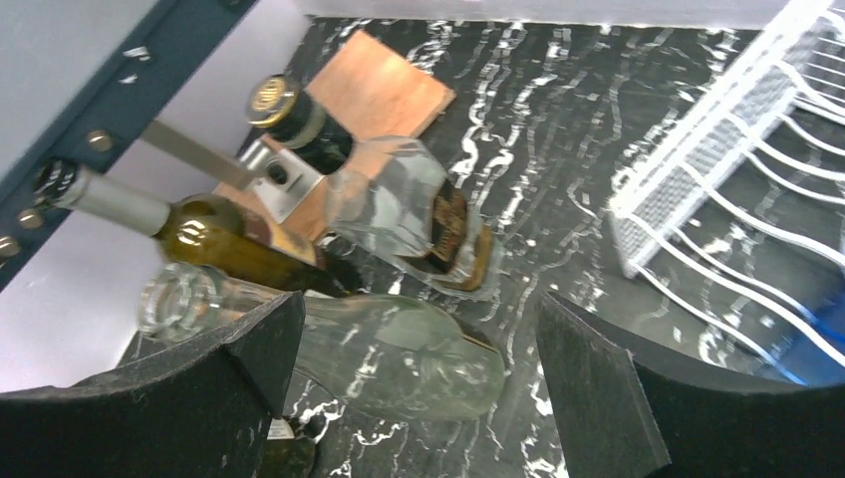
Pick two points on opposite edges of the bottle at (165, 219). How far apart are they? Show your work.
Actual size ≈ 28.1 cm
Edge pixels: (36, 185), (356, 271)
Size in the image = √((356 - 36)² + (271 - 185)²) = 331 px
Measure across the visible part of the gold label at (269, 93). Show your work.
Actual size ≈ 2.0 cm
Edge pixels: (253, 110), (283, 80)
Size in the image = √((283 - 253)² + (110 - 80)²) = 42 px
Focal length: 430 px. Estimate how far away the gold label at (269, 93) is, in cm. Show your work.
Depth = focal length × actual size / size in the image = 430 × 2.0 / 42 = 20.5 cm
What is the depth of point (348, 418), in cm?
43.7
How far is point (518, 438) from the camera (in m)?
0.361
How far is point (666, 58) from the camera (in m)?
0.418
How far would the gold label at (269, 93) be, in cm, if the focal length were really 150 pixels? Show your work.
Depth = focal length × actual size / size in the image = 150 × 2.0 / 42 = 7.1 cm
